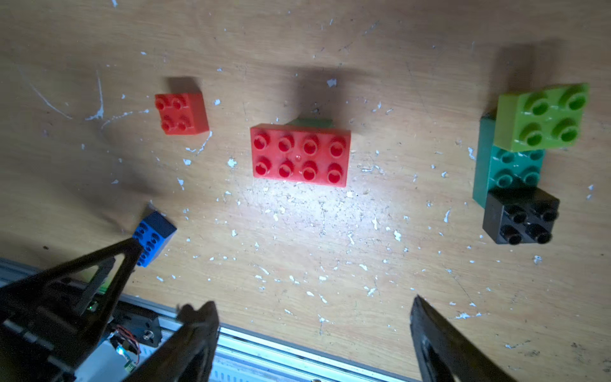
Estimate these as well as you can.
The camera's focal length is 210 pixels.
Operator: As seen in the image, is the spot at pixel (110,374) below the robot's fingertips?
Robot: Yes.
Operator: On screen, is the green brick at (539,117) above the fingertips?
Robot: Yes.
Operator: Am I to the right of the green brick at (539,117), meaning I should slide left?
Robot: No.
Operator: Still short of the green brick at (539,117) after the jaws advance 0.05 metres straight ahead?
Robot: Yes.
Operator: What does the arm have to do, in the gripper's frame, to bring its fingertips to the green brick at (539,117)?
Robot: Right: 0.126 metres; up: 0.069 metres; forward: 0.060 metres.
